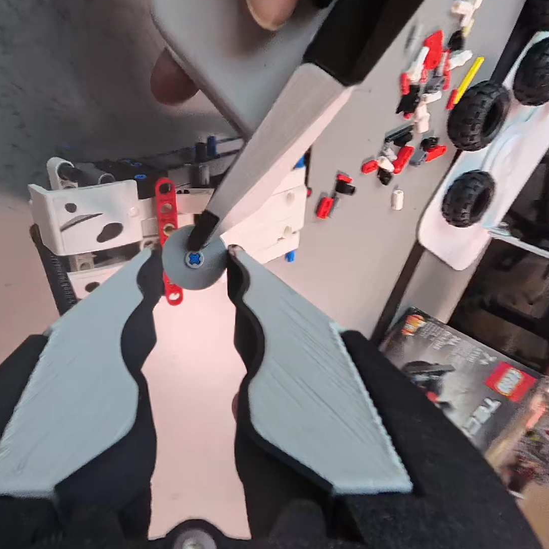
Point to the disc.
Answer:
(194, 260)

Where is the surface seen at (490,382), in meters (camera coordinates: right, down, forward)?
(0.203, 0.108, 0.442)

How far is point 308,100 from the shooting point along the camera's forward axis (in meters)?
0.108

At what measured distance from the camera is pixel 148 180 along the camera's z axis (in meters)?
0.147

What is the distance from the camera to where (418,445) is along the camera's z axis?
7.4 cm

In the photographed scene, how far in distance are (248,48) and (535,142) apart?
50.0cm

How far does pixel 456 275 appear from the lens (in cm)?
56.6

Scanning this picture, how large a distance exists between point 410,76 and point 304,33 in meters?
0.251

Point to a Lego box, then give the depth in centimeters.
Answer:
(464,383), 44.9 centimeters

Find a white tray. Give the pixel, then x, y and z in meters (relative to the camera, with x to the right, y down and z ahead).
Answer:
(458, 242), at (0.200, -0.035, 0.514)

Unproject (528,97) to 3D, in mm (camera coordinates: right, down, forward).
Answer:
(224, -161, 433)

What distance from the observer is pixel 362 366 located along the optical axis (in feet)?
0.295

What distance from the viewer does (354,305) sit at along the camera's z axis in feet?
1.428

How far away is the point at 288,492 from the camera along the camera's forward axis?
0.069m

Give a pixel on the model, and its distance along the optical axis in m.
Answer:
(92, 221), 0.138 m

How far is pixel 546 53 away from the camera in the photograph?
0.410 metres
